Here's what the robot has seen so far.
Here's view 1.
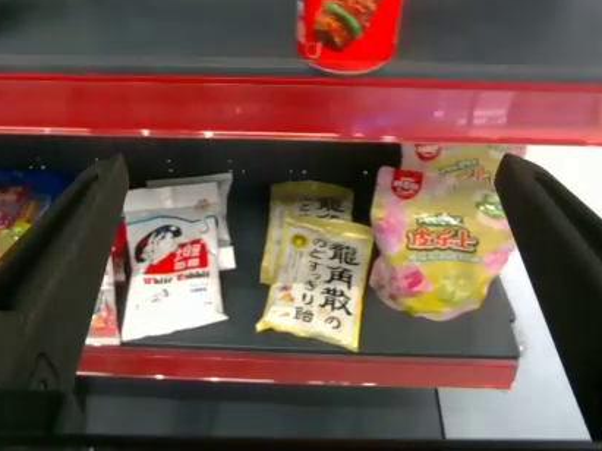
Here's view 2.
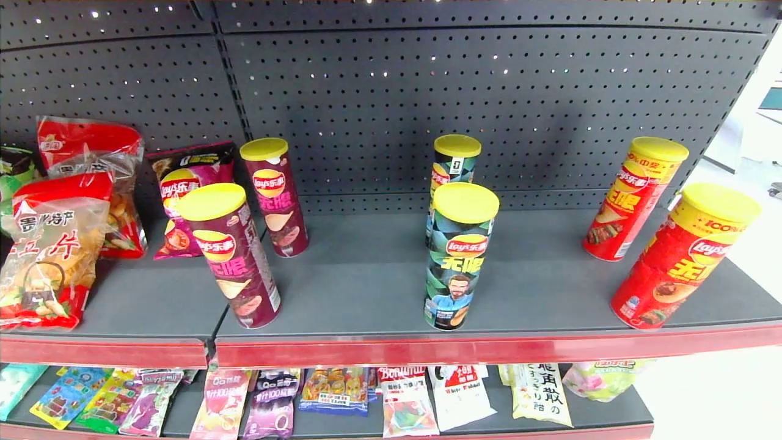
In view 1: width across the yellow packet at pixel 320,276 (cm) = 11.6
